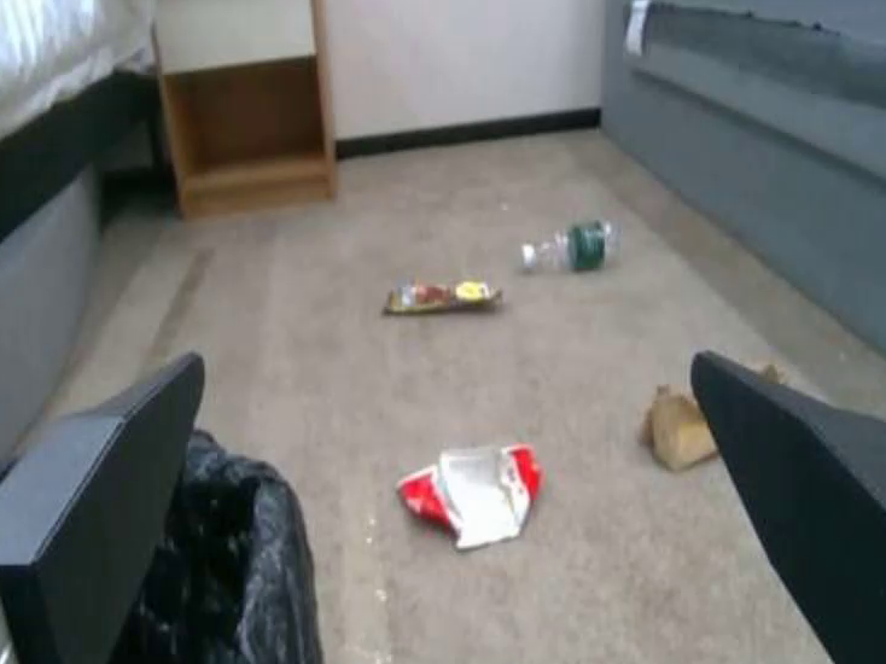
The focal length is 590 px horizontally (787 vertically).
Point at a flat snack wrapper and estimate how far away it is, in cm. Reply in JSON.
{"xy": [444, 297], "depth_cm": 103.6}
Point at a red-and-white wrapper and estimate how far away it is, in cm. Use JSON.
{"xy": [473, 493], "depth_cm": 65.2}
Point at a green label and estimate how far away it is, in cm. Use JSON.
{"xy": [578, 249], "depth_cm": 108.8}
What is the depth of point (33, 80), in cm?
87.5
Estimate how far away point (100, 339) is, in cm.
106.7
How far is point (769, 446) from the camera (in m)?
0.103
